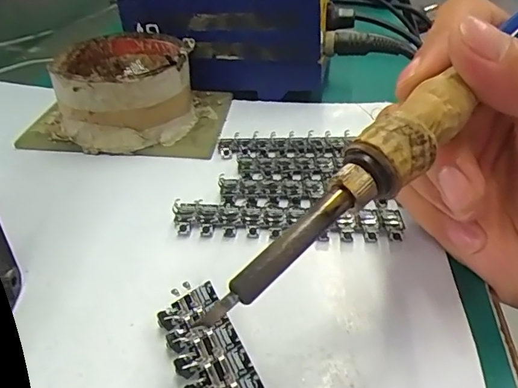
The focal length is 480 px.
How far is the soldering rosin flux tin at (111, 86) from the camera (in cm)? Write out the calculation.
Opposite edges: (54, 93), (191, 93)
Real size ≈ 8.8 cm
Size in the image = 191 − 54 = 137 px
Distance = focal length × real size / size in the image = 480 × 8.8 / 137 = 30.8 cm
